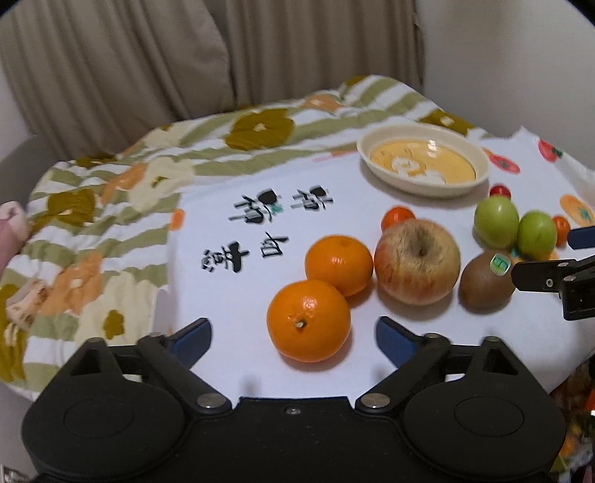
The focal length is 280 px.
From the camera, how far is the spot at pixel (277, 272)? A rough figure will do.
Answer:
11in.
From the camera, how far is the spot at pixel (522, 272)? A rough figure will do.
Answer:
5in.
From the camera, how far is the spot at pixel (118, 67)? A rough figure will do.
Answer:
34in.
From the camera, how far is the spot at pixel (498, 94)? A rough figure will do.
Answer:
29in.
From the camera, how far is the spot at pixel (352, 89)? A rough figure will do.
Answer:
42in.
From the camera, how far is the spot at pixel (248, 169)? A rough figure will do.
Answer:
31in.
